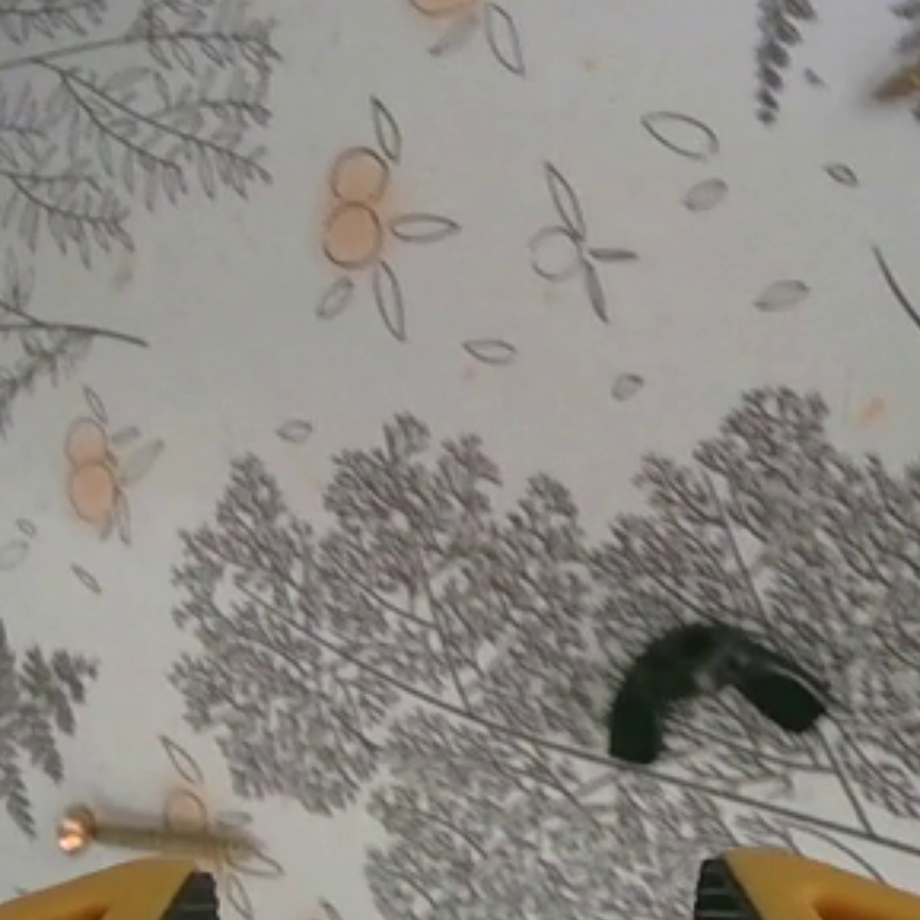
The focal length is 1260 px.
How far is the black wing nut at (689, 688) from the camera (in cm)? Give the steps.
Real span ≈ 2.3 cm
Endpoints: (609, 704), (797, 667)
Span in pixels = √((797 - 609)² + (704 - 667)²) = 192 px
Depth = focal length · real span / span in pixels = 1260 · 2.3 / 192 = 15.1 cm
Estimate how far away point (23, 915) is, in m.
0.08
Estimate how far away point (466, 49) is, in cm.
16.6
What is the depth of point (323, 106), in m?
0.18
